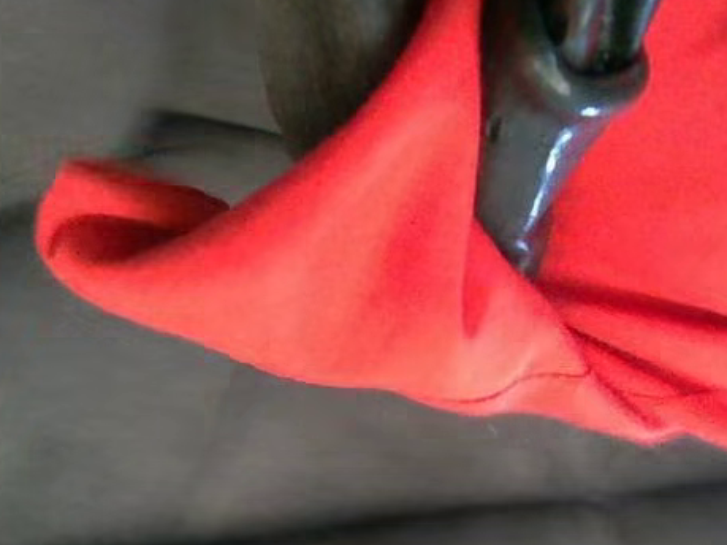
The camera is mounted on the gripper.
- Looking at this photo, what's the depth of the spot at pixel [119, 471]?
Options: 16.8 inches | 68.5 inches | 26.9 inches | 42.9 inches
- 16.8 inches
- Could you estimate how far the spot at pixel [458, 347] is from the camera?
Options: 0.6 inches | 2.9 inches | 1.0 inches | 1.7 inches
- 2.9 inches
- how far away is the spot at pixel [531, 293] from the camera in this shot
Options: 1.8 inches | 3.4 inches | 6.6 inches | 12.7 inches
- 3.4 inches
